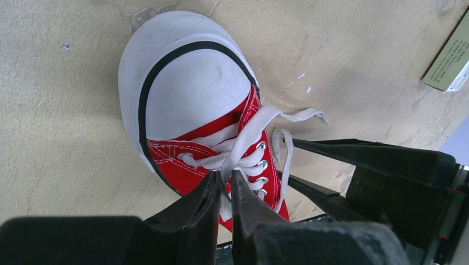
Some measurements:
Relative to the gripper, how far over to the left or right is the shoe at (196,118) (millimeters)? Positive means left.
=> 14
How far must the end effector move forward until its tips are level with the shoe (millimeters)?
=> 9
Give me the side offset to the small box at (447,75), measured from the fingertips. Measure in millimeters. Positive means left.
=> -282
How far forward along the gripper's axis does the small box sit relative to the gripper's fingertips (millimeters)?
=> 184
